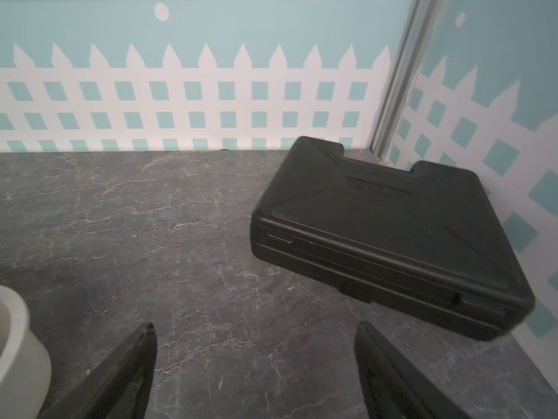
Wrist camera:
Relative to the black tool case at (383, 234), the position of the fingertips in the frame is lower.
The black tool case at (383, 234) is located 17.0 cm from the end effector's fingertips.
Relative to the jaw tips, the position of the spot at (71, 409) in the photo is lower.
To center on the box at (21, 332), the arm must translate left.
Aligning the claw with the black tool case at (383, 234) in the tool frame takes 11.3 cm to the right and 3.3 cm down.
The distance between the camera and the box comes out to 14.5 cm.
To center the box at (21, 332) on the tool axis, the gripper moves 14.1 cm to the left and 4.1 cm down.
